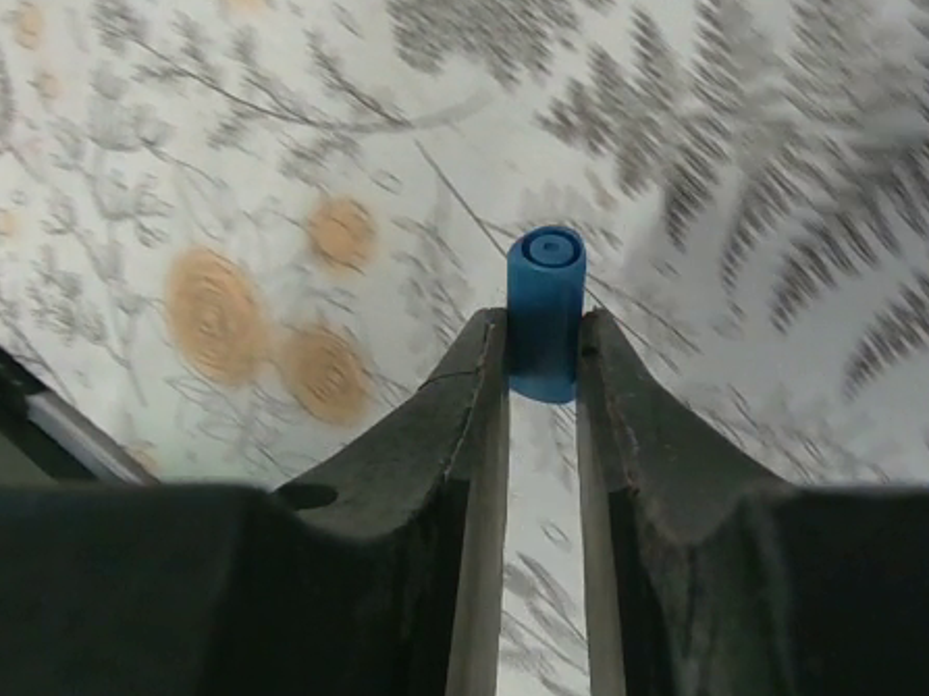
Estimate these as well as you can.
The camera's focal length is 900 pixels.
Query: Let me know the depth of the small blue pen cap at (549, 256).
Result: about 134 mm
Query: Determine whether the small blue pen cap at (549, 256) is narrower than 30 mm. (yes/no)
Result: yes
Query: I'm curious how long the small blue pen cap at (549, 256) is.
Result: about 28 mm
